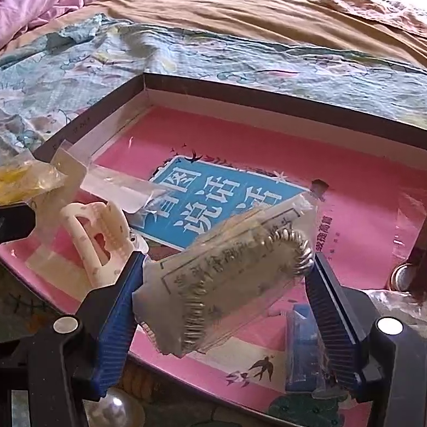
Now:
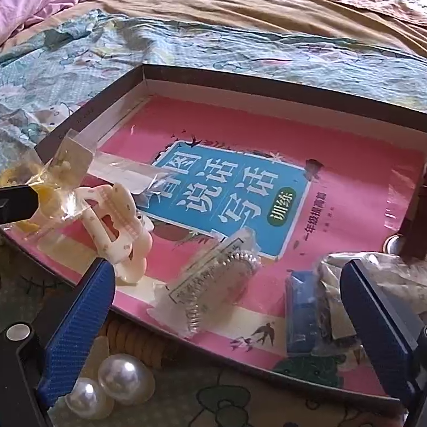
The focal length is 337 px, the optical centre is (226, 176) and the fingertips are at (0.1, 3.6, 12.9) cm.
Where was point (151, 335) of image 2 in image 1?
[140, 368]
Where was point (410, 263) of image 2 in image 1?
[421, 300]
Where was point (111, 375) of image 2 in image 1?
[97, 409]
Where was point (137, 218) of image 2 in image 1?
[130, 240]
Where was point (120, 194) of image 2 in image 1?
[113, 213]
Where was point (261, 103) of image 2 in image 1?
[266, 117]
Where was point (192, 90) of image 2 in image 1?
[195, 101]
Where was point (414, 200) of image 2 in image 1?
[426, 228]
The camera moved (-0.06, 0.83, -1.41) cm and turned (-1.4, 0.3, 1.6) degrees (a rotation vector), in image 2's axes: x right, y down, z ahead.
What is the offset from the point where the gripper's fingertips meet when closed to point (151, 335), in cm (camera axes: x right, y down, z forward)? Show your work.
Match in image 1: (140, 368)
Lens distortion: too large to triangulate
Estimated depth ≈ 15.7 cm
Right of the camera ≈ -3.9 cm
Down from the camera ≈ 8.3 cm
Offset = (right, down, depth) - fingertips = (-3.9, 8.3, 15.7) - (0.1, 3.6, 12.9) = (-4.0, 4.7, 2.8) cm
Between the fingers? no
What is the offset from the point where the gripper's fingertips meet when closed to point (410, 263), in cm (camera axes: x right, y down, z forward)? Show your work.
Match in image 1: (421, 300)
Lens distortion: too large to triangulate
Estimated depth ≈ 13.9 cm
Right of the camera ≈ 8.7 cm
Down from the camera ≈ 4.1 cm
Offset = (right, down, depth) - fingertips = (8.7, 4.1, 13.9) - (0.1, 3.6, 12.9) = (8.6, 0.5, 1.0) cm
Between the fingers? no
